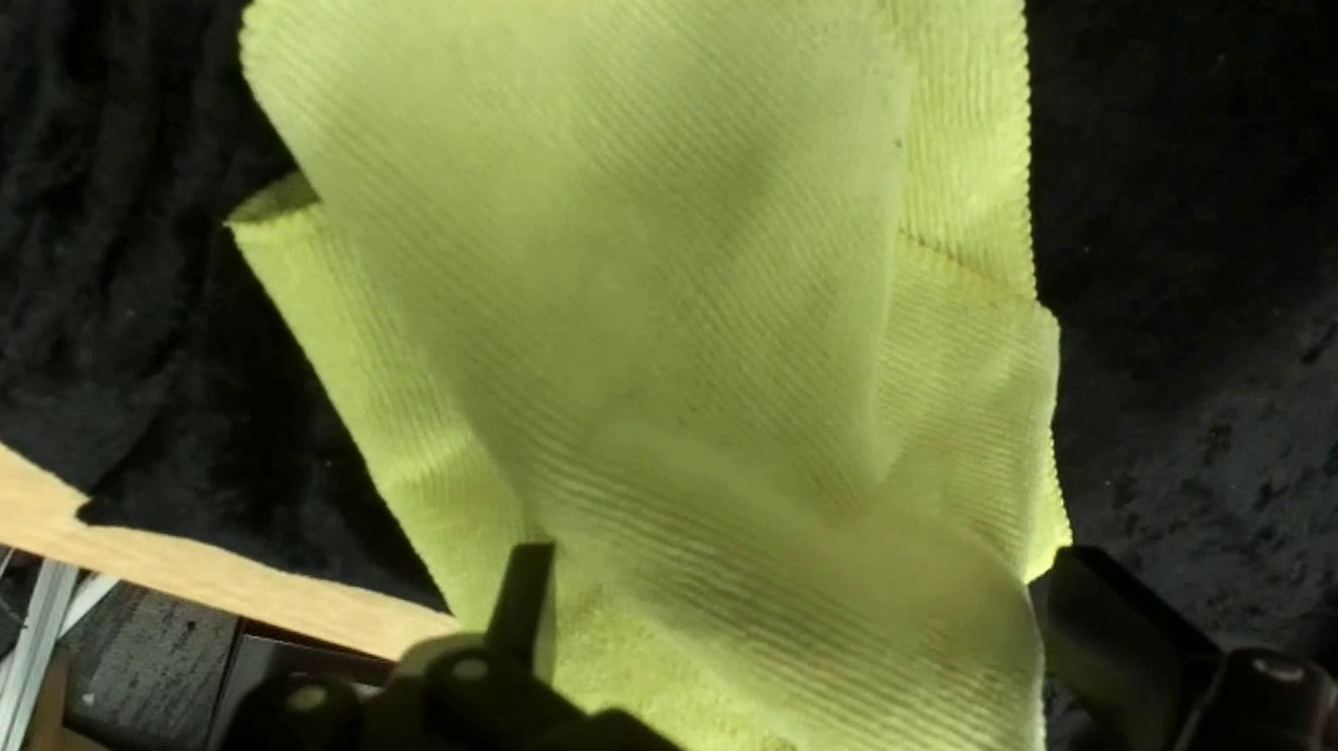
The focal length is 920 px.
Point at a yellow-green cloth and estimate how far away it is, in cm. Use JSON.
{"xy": [642, 255], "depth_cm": 14.9}
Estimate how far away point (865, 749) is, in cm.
14.3
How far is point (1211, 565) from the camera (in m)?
0.257
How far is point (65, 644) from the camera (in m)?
1.294
